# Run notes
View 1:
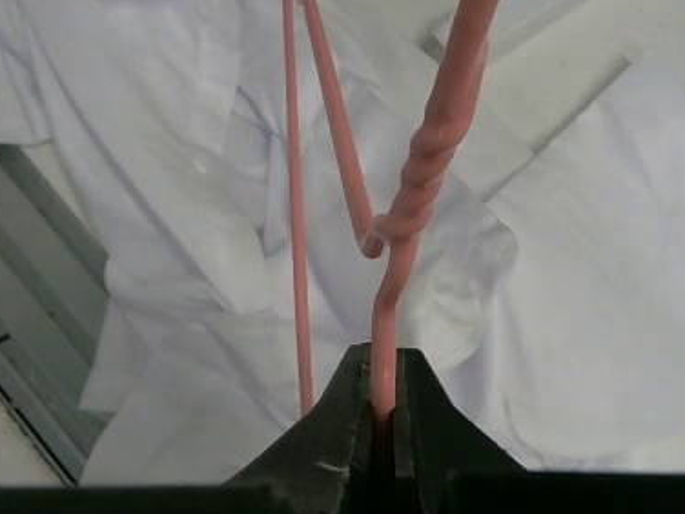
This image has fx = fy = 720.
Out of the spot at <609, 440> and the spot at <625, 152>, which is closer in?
spot at <609, 440>
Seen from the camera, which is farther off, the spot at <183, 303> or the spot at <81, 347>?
spot at <81, 347>
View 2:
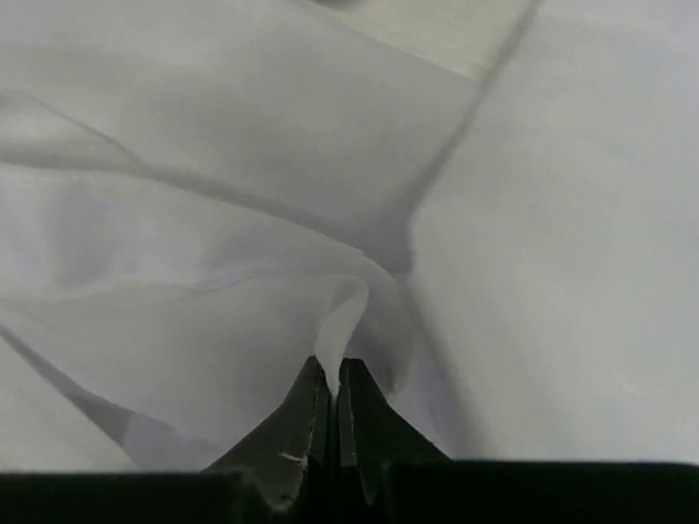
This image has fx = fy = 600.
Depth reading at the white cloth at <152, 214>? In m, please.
0.187
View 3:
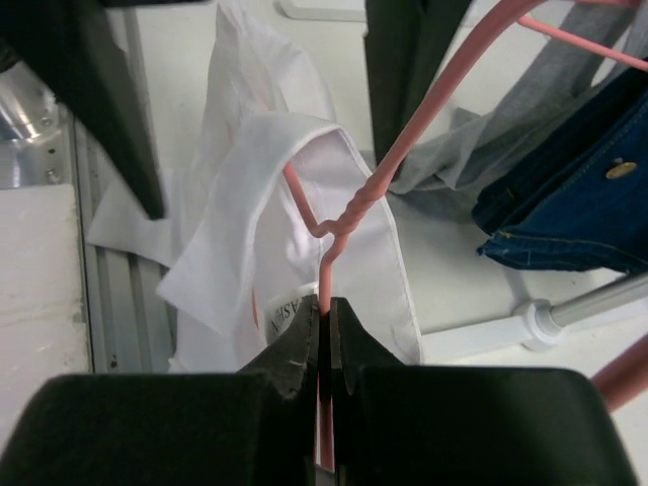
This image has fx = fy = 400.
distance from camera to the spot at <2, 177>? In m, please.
0.386
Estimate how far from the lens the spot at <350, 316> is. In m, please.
0.121
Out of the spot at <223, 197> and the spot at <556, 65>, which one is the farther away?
spot at <556, 65>
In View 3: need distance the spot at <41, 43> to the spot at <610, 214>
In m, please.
0.358
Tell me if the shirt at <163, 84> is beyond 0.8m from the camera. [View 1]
No
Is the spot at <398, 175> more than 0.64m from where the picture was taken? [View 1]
No
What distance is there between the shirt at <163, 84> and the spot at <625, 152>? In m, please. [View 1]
0.242
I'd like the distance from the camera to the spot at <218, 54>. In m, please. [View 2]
0.209
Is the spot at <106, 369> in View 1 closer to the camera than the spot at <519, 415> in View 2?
No
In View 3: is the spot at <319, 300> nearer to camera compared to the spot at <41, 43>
No
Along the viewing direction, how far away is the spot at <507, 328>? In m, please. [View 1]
0.298
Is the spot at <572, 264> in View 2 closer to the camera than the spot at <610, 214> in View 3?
Yes
